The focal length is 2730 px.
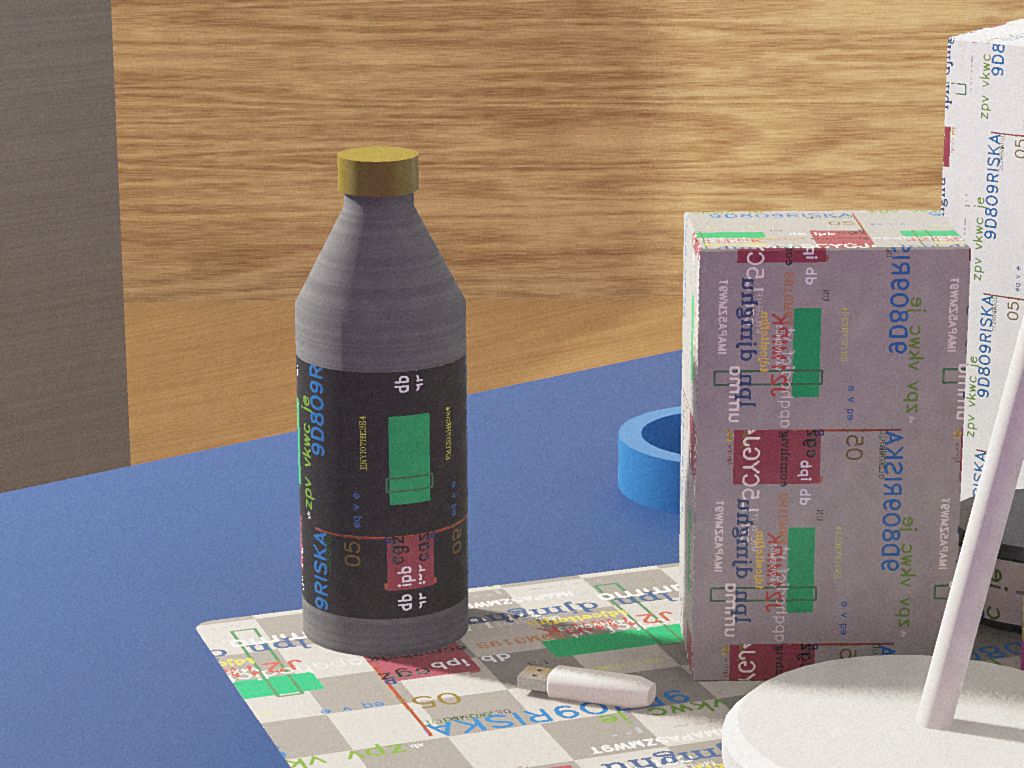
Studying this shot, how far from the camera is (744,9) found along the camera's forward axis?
4.392 m

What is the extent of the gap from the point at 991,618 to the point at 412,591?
22.4 cm

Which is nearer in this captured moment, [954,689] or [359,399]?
[954,689]

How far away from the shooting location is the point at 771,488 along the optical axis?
0.985 m

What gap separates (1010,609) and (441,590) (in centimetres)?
21.8

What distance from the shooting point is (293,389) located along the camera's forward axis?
397.5 cm

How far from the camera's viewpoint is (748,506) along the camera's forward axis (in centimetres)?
98.7

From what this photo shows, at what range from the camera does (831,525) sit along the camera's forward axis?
989mm

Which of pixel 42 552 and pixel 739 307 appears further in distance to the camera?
pixel 42 552

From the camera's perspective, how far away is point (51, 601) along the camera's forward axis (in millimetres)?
1090

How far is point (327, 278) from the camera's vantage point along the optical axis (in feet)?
3.302

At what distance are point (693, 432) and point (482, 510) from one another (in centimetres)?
22.6

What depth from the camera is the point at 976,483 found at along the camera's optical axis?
1157 millimetres

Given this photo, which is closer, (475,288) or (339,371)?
(339,371)

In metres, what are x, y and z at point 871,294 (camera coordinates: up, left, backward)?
(0.032, -0.127, -0.967)

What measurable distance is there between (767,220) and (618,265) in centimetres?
349.6

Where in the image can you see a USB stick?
[589,685]

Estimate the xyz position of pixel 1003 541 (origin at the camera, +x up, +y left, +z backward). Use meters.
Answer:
(-0.060, -0.189, -1.049)

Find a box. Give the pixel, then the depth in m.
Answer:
(819, 436), 0.980 m
